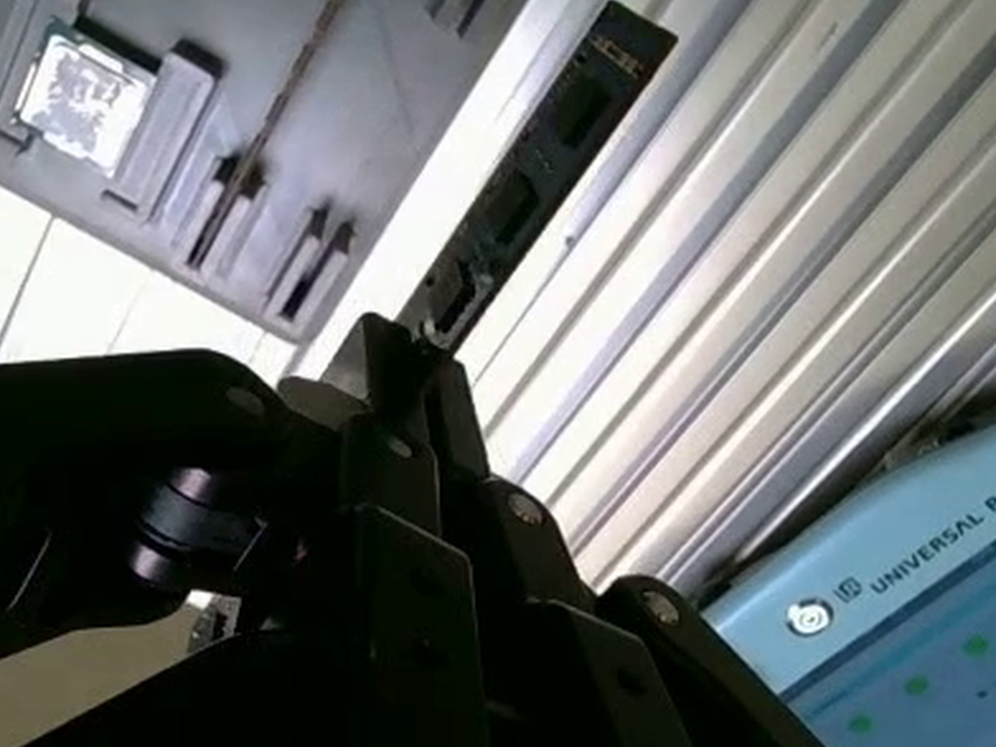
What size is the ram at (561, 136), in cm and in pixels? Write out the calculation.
Actual span: about 5.2 cm
Edge pixels: (433, 318), (644, 19)
Apparent span = sqrt((644 - 433)^2 + (318 - 19)^2) = 366 px
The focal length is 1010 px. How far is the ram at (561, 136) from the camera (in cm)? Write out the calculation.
Depth = focal length * actual span / apparent span = 1010 * 5.2 / 366 = 14.3 cm
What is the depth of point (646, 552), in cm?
41.5
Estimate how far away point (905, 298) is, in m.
0.358
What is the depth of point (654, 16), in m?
0.318
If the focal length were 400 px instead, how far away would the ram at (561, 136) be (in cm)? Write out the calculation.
Depth = focal length * actual span / apparent span = 400 * 5.2 / 366 = 5.7 cm
